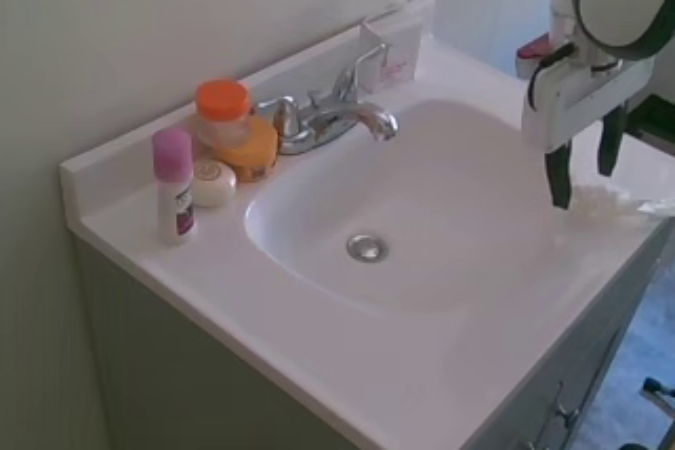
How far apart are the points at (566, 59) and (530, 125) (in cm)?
7.4
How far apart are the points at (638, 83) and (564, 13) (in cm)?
16.1
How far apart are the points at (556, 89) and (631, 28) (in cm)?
14.1
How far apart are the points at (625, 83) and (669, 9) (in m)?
0.248
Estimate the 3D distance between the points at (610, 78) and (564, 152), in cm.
9.3
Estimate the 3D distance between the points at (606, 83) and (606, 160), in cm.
12.4
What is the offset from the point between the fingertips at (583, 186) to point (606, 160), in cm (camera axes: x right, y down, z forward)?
3.0, -3.1, 1.0
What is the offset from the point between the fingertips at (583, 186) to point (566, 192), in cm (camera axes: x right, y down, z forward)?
-2.9, 1.1, -4.7
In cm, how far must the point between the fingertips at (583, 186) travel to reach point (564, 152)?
9.7
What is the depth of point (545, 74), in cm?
81.8
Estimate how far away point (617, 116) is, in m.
0.939
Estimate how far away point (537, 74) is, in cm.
80.9
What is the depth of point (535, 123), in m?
0.838
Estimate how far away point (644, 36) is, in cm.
68.4
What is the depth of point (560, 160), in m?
0.895
